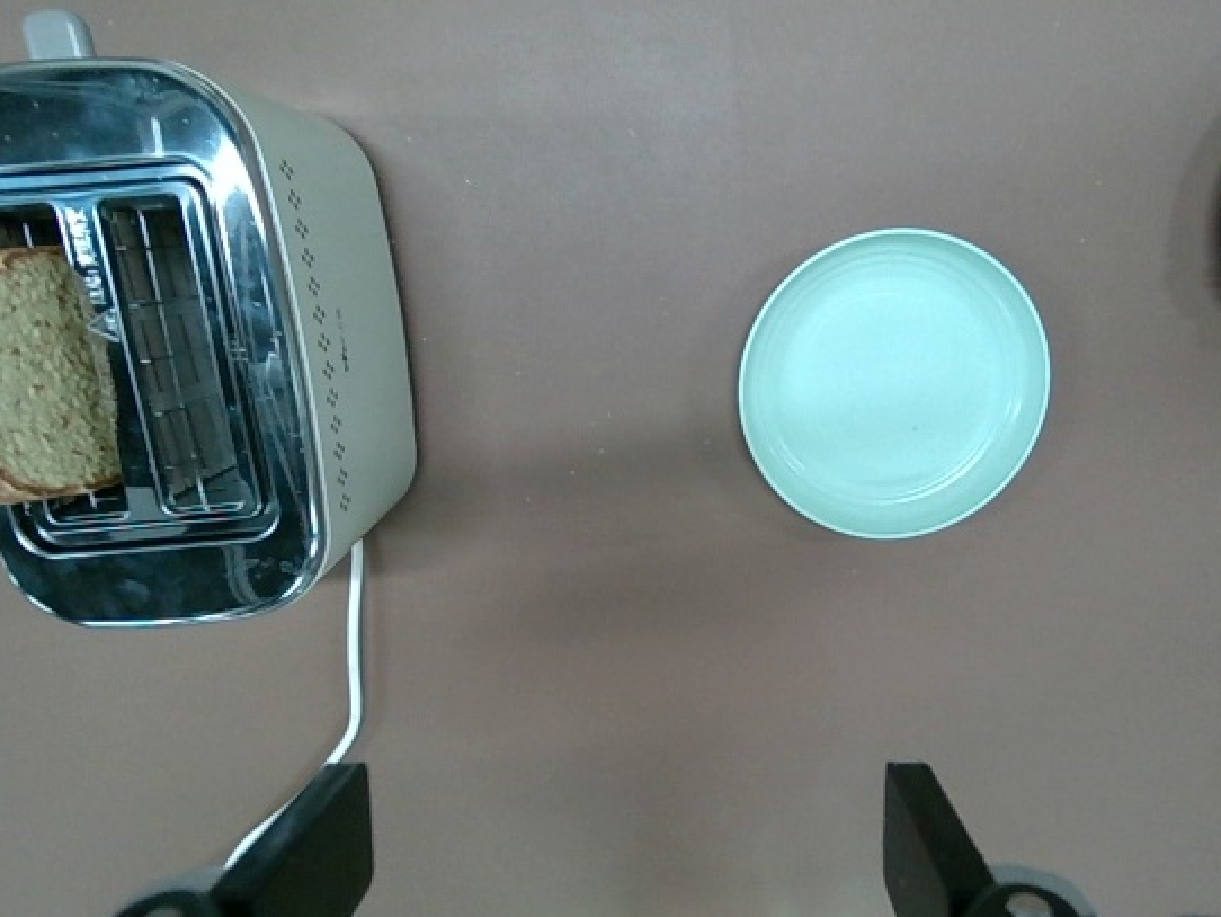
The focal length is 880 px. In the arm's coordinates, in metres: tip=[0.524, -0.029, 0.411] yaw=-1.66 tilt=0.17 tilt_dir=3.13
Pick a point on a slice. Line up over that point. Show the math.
Slice: at (37, 375)
Going straight down, the gripper lands at: (660, 382)
Error right in the picture ≈ -0.261 m
Error up in the picture ≈ 0.044 m
Picture right, in the arm's axes = (cos(yaw), sin(yaw)) = (cos(-1.66), sin(-1.66)) = (-0.089, -0.996)
Picture up, in the arm's axes = (-sin(yaw), cos(yaw)) = (0.996, -0.089)
Move = error right × picture right + error up × picture up = -0.261 × (-0.089, -0.996) + 0.044 × (0.996, -0.089) = (0.067, 0.256) m
New position = tip + move = (0.524, -0.029) + (0.067, 0.256) = (0.591, 0.227) m
Distance to move = √(0.067² + 0.256²) = 0.265 m
Lined up before the move (within 0.02 m)? 0.265 ≥ 0.02, so no
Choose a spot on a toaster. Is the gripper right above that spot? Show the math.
Toaster: at (330, 332)
Going straight down, the gripper lands at: (660, 382)
Error right in the picture ≈ -0.156 m
Error up in the picture ≈ 0.053 m
Picture right, in the arm's axes = (cos(yaw), sin(yaw)) = (cos(-1.66), sin(-1.66)) = (-0.089, -0.996)
Picture up, in the arm's axes = (-sin(yaw), cos(yaw)) = (0.996, -0.089)
Move = error right × picture right + error up × picture up = -0.156 × (-0.089, -0.996) + 0.053 × (0.996, -0.089) = (0.067, 0.151) m
New position = tip + move = (0.524, -0.029) + (0.067, 0.151) = (0.591, 0.122) m
Distance to move = √(0.067² + 0.151²) = 0.165 m
Lined up (within 0.02 m)? 0.165 ≥ 0.02, so no
